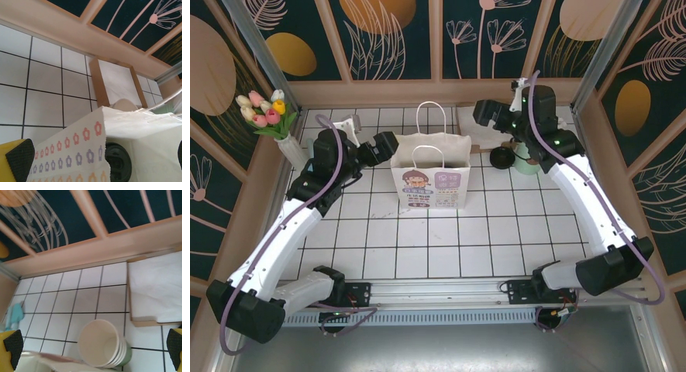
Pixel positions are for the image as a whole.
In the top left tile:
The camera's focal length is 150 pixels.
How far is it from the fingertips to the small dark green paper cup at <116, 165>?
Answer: 24.0 centimetres
